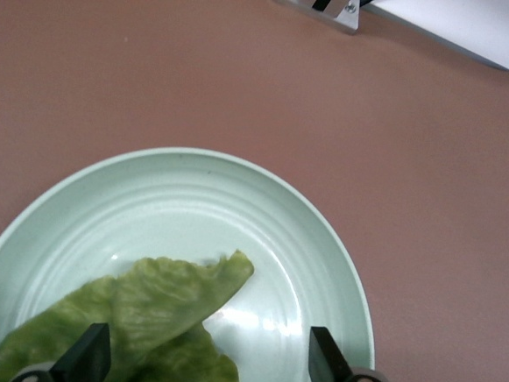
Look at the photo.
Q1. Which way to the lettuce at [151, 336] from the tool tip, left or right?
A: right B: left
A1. B

